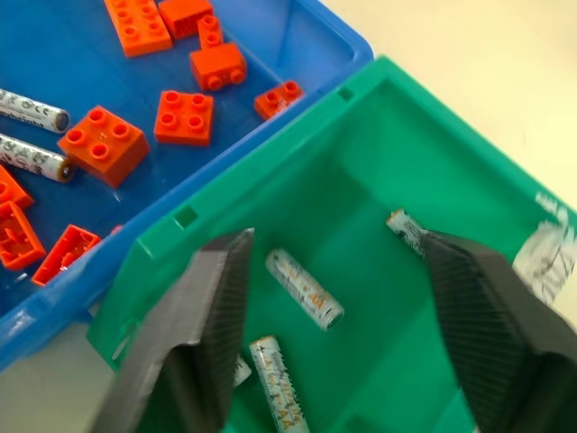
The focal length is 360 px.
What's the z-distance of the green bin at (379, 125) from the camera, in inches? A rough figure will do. ~7 in
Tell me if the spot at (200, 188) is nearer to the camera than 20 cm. yep
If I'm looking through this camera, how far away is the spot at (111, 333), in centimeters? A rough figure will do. ~12 cm
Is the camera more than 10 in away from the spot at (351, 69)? nope
